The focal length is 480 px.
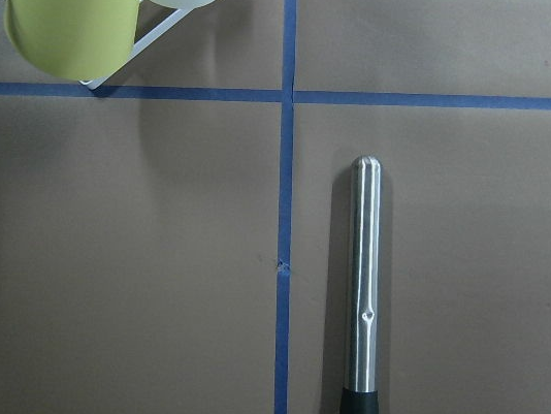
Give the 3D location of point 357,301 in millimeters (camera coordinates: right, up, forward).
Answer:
(60, -70, 358)

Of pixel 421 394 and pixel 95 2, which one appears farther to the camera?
pixel 421 394

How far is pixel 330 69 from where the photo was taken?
14.87 inches

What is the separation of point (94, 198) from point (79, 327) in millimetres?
99

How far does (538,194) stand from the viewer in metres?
0.383

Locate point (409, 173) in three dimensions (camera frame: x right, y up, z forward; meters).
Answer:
(0.104, 0.026, 0.379)

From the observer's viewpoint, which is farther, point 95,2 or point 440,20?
point 440,20

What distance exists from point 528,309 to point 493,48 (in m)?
0.207

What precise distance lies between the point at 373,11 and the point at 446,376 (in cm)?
29.0

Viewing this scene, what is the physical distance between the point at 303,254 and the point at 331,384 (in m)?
0.102

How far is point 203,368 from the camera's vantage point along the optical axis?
1.210 feet

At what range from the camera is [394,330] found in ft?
1.234

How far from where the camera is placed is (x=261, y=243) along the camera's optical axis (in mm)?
373

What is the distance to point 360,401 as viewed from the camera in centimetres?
35.0

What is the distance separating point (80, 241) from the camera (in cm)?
36.6

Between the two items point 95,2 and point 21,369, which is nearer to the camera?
point 95,2

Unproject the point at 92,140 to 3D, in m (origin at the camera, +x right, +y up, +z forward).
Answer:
(-0.143, 0.051, 0.368)

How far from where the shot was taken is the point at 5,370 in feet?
1.188

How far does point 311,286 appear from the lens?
14.71 inches

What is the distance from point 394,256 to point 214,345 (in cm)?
15.5

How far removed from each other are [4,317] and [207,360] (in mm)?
159
